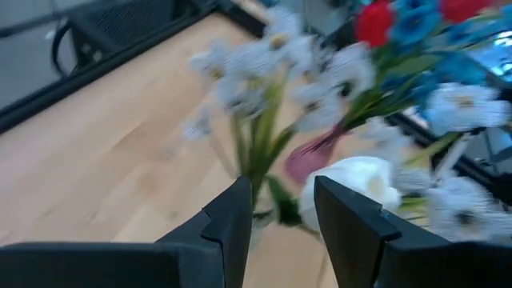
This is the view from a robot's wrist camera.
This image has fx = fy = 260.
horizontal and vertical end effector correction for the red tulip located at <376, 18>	4.3 inches to the right / 3.5 inches up
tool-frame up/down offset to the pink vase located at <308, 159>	5.1 inches down
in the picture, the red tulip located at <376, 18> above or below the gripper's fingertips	above
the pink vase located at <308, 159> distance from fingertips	14.8 inches
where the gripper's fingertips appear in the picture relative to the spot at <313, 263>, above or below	above
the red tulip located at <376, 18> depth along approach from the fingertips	7.6 inches
